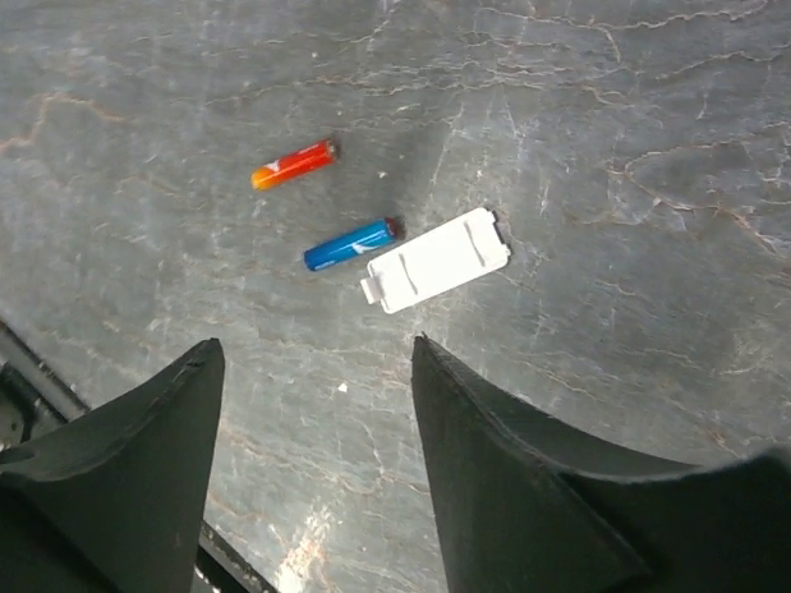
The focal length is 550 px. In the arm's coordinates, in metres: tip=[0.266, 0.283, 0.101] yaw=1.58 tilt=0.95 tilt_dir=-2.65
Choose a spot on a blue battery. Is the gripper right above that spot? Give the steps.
Blue battery: at (377, 234)
Where the gripper would land: (437, 315)
Offset right in the image ≈ -0.023 m
Offset up in the image ≈ 0.033 m
Image right, in the arm's axes = (cos(yaw), sin(yaw)) = (cos(1.58), sin(1.58)) = (-0.009, 1.000)
Image up, in the arm's axes = (-sin(yaw), cos(yaw)) = (-1.000, -0.009)
Move = offset right · image right + offset up · image up = -0.023 · (-0.009, 1.000) + 0.033 · (-1.000, -0.009) = (-0.033, -0.023) m
Goal = tip + move = (0.266, 0.283) + (-0.033, -0.023) = (0.233, 0.260) m
Length of the move = √((-0.033)² + (-0.023)²) = 0.040 m
Lined up (within 0.02 m)? 0.040 ≥ 0.02, so no
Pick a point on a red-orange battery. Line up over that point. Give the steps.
Red-orange battery: at (317, 155)
Where the gripper would land: (437, 315)
Offset right in the image ≈ -0.050 m
Offset up in the image ≈ 0.067 m
Image right, in the arm's axes = (cos(yaw), sin(yaw)) = (cos(1.58), sin(1.58)) = (-0.009, 1.000)
Image up, in the arm's axes = (-sin(yaw), cos(yaw)) = (-1.000, -0.009)
Move = offset right · image right + offset up · image up = -0.050 · (-0.009, 1.000) + 0.067 · (-1.000, -0.009) = (-0.067, -0.051) m
Goal = tip + move = (0.266, 0.283) + (-0.067, -0.051) = (0.199, 0.232) m
Length of the move = √((-0.067)² + (-0.051)²) = 0.084 m
Already lined up (within 0.02 m)? 0.084 ≥ 0.02, so no
